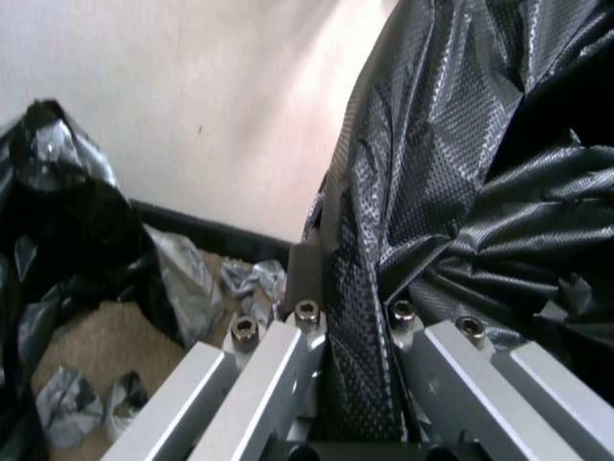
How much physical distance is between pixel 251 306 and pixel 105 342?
0.191 metres

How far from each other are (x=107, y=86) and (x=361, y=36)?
0.293 m

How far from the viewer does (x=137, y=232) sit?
327 millimetres

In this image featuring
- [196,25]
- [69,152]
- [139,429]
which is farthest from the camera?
[196,25]

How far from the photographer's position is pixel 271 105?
0.384 m

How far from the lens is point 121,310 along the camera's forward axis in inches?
16.14

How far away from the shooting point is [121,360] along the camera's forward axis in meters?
0.380

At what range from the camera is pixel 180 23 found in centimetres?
32.7

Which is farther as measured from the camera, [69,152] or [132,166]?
[132,166]

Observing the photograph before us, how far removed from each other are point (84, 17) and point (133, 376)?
11.89 inches

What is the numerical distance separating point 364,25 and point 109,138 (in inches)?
12.93

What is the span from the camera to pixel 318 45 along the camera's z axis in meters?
0.349

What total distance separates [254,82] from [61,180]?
20.5 centimetres

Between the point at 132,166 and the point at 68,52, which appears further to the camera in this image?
the point at 132,166

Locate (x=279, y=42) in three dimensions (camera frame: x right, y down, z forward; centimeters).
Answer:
(-3.0, -15.5, 34.4)

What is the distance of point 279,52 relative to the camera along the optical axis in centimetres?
35.0

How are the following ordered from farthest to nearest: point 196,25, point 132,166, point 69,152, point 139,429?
point 132,166 → point 196,25 → point 69,152 → point 139,429

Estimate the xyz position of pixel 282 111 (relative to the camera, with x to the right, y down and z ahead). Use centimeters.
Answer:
(-3.1, -11.1, 38.9)

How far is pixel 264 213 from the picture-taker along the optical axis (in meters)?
0.481

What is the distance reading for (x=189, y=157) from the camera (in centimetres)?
41.8

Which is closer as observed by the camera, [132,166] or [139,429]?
[139,429]

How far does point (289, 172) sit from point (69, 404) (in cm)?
32.6

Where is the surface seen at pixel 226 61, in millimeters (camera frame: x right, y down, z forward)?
(-91, -143, 352)
